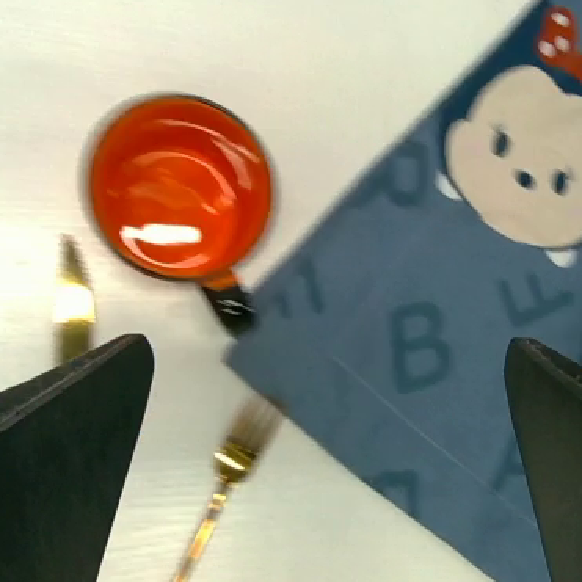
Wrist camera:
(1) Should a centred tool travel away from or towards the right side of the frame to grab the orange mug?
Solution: Away from
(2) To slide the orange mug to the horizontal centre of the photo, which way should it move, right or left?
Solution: Right
